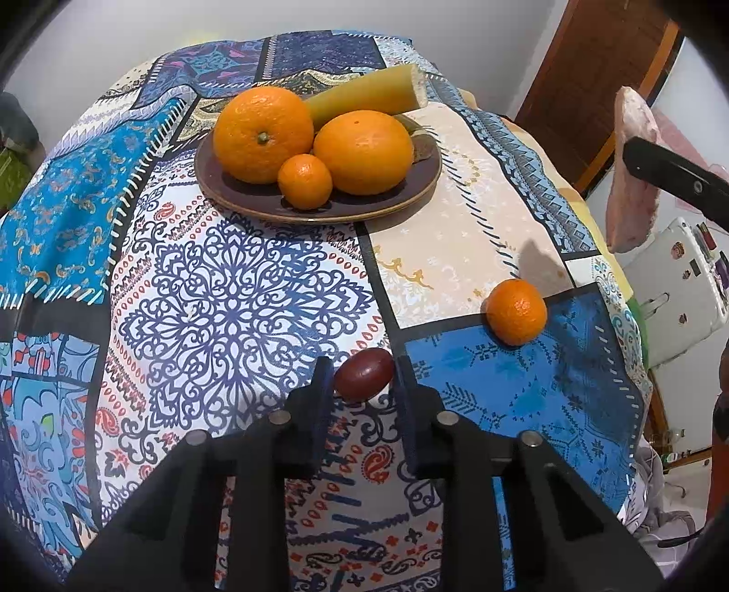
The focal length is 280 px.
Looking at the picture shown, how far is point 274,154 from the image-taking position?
14.4 cm

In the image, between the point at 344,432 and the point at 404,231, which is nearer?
the point at 344,432

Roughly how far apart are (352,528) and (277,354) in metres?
0.087

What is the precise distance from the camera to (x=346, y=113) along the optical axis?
0.155m

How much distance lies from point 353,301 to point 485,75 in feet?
6.675

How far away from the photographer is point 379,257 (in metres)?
0.162

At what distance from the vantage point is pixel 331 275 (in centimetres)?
15.1

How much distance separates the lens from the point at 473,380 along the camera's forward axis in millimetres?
131

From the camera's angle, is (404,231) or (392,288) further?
(404,231)

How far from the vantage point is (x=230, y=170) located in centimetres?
14.6

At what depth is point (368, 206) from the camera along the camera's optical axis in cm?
16.4

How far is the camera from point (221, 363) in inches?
4.66

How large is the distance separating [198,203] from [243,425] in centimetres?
14.4

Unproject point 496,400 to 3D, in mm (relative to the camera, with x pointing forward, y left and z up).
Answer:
(127, -68, -55)

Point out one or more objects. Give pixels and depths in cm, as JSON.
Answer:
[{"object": "brown plate", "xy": [410, 195], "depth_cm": 17.1}, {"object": "loose mandarin", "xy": [515, 311], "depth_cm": 13.1}, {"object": "small dark red fruit", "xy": [363, 374], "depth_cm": 11.3}, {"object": "blue patchwork cloth", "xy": [237, 310], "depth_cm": 13.3}, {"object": "small mandarin", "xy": [304, 180], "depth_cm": 14.2}]

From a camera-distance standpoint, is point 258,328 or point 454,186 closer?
point 258,328

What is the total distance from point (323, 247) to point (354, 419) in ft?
0.315

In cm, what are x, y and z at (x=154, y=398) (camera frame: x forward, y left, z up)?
(10.3, 10.5, -5.2)
